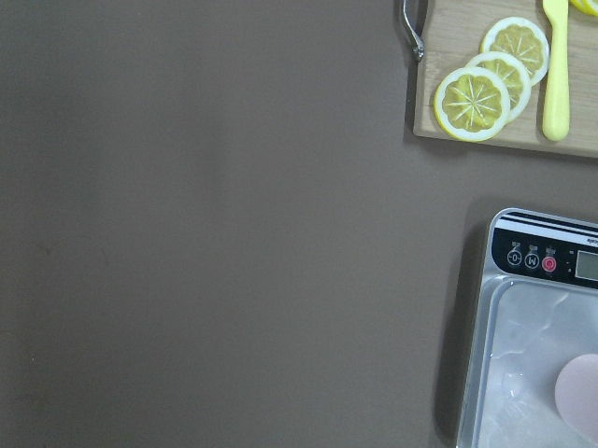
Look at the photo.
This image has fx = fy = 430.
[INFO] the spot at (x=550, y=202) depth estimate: 36 cm
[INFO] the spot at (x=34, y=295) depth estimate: 32 cm
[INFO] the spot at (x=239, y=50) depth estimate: 34 cm
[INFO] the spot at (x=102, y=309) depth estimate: 32 cm
